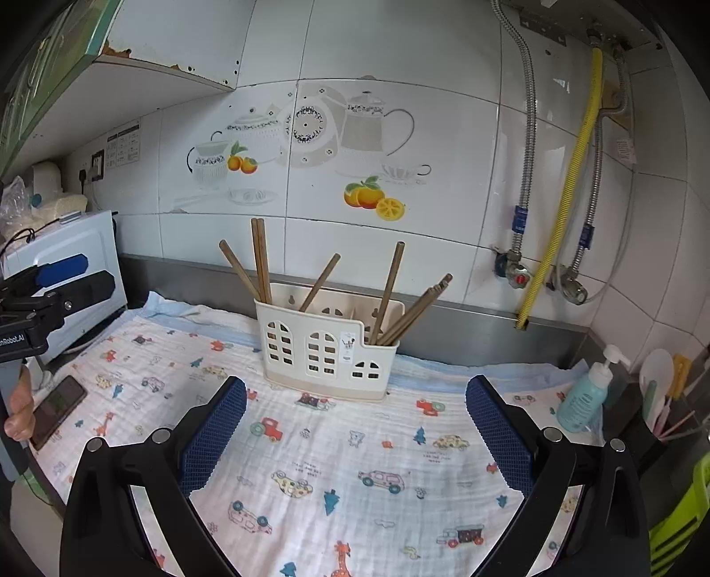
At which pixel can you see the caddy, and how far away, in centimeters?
[329,349], 34.9 centimeters

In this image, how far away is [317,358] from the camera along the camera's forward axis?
0.36 meters

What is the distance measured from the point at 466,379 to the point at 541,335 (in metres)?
0.18

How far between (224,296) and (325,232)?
0.24m

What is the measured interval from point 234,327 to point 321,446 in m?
0.30

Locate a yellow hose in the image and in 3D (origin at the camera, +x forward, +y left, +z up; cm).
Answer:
(563, 199), at (30.6, -32.3, 15.8)

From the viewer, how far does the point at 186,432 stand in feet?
0.22

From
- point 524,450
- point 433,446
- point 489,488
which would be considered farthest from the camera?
point 433,446

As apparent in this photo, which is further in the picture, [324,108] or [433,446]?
[324,108]

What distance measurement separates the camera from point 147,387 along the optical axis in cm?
33.0

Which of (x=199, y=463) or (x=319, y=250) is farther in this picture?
(x=319, y=250)

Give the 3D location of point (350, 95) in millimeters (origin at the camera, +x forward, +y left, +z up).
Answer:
(340, 5, 326)

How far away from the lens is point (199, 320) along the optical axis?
1.638ft

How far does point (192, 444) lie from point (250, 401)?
0.33 metres

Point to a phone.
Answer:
(55,409)

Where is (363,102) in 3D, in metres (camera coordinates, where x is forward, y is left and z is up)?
(0.343, -0.015, 0.311)

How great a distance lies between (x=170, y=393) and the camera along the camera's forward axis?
333 mm

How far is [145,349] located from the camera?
404 millimetres

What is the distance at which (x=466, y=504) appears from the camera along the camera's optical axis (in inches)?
9.32

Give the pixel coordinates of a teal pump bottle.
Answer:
(585, 394)

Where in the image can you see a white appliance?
[67,252]

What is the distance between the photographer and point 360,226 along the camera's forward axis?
43.6 centimetres
